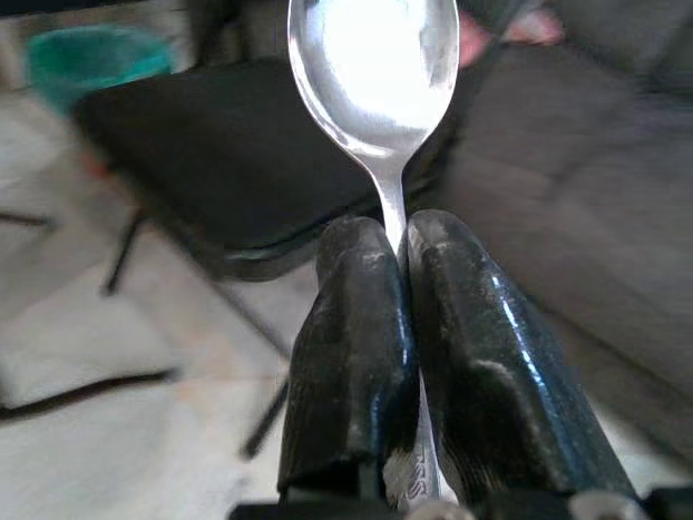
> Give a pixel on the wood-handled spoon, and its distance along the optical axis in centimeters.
no wood-handled spoon in this image
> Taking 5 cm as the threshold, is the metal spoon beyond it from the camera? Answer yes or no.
yes
